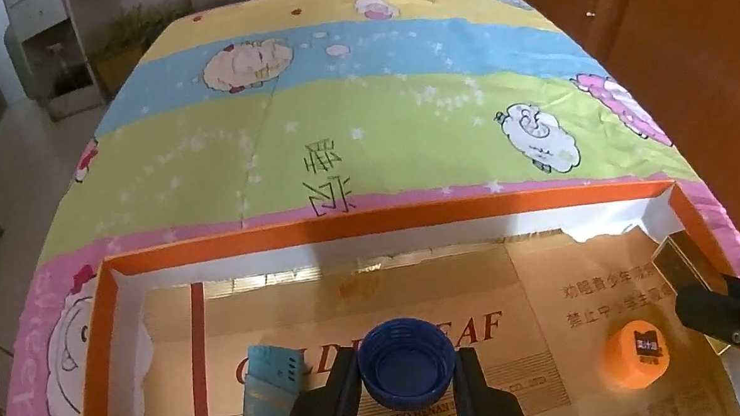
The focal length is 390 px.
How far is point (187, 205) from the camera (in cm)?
19.4
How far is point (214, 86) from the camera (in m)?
0.27
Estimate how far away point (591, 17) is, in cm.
45.2
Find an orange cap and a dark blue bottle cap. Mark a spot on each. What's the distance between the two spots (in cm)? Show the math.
Orange cap: pixel (637, 357), depth ≈ 14.3 cm
Dark blue bottle cap: pixel (407, 357), depth ≈ 12.0 cm
Difference in the image plane ≈ 10.0 cm
Depth difference = 14.3 - 12.0 = 2.3 cm
Total distance = √(difference in the image plane² + depth difference²) = √(10.0² + 2.3²) = 10.3 cm
